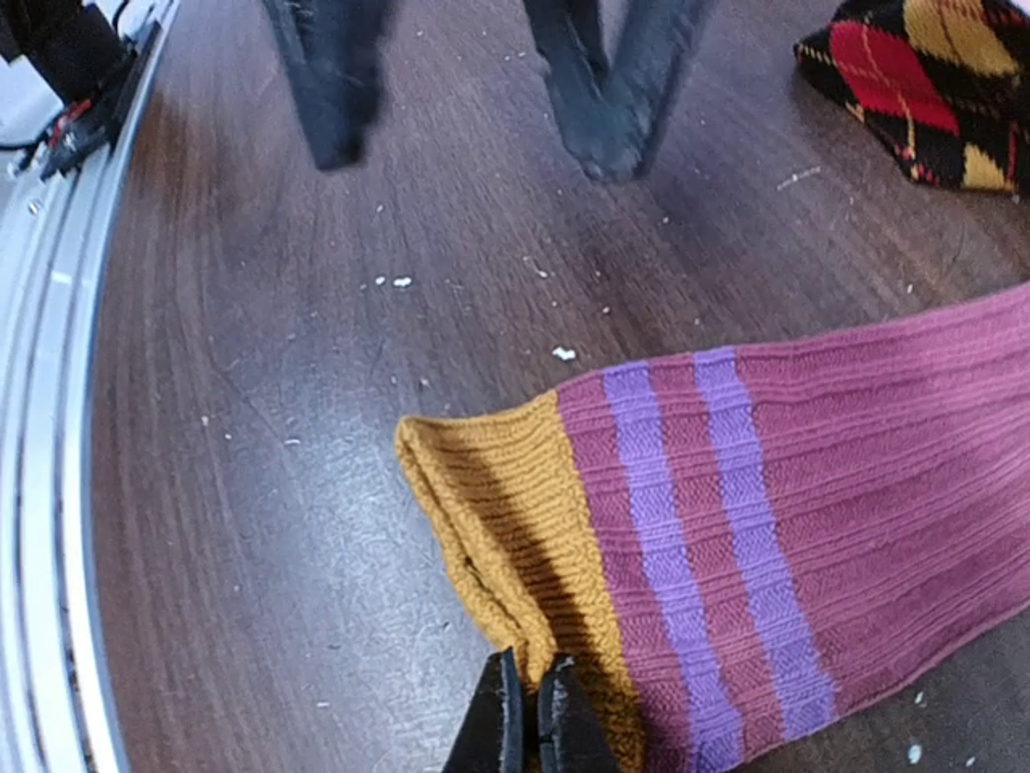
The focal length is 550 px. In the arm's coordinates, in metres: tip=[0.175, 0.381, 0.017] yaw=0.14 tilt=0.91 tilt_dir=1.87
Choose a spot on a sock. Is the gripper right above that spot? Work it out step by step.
Sock: at (757, 535)
Spot straight below the gripper: (538, 673)
Offset right in the image: about 0.044 m
Offset up in the image: about 0.024 m
Image right, in the arm's axes = (cos(yaw), sin(yaw)) = (cos(0.14), sin(0.14)) = (0.990, 0.140)
Image up, in the arm's axes = (-sin(yaw), cos(yaw)) = (-0.140, 0.990)
Move = offset right * image right + offset up * image up = 0.044 * (0.990, 0.140) + 0.024 * (-0.140, 0.990) = (0.040, 0.030) m
New position = tip + move = (0.175, 0.381) + (0.040, 0.030) = (0.215, 0.411) m
Length of the move = sqrt(0.040^2 + 0.030^2) = 0.050 m
Lined up (within 0.02 m)? 0.050 >= 0.02, so no
